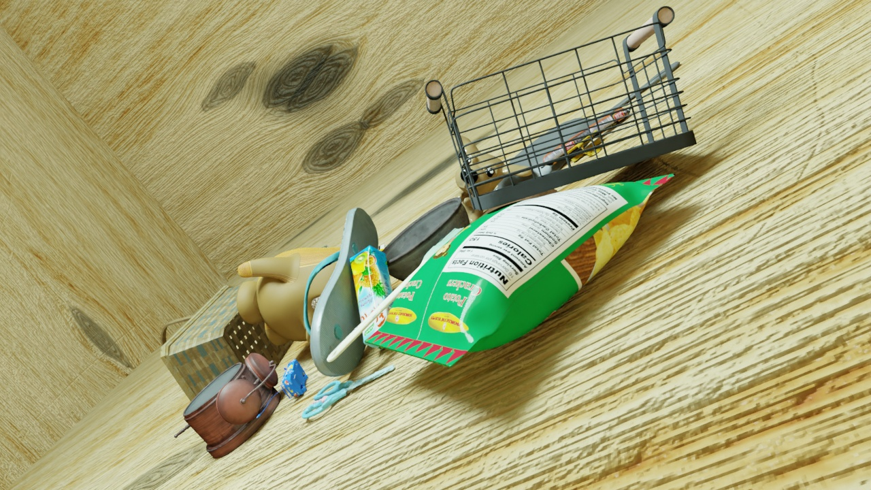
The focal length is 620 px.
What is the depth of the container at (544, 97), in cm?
63.6
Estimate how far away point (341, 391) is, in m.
0.694
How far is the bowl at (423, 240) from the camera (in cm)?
85.0
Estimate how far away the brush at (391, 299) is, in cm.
71.4
